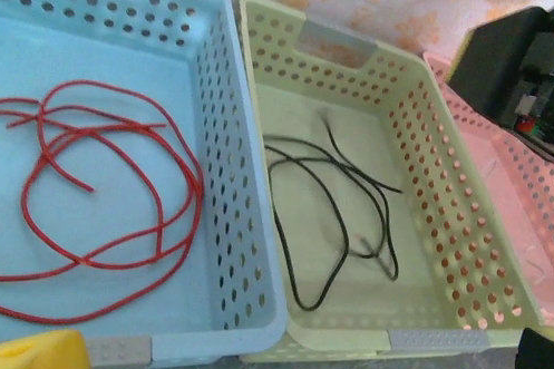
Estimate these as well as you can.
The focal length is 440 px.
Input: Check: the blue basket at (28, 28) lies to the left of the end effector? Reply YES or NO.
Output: YES
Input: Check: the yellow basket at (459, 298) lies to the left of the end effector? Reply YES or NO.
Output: NO
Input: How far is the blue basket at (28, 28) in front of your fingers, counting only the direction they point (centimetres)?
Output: about 28.7 centimetres
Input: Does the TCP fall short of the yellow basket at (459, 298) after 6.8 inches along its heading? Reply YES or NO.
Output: YES
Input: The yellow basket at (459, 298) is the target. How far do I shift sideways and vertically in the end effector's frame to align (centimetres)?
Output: right by 13.4 centimetres and down by 17.0 centimetres
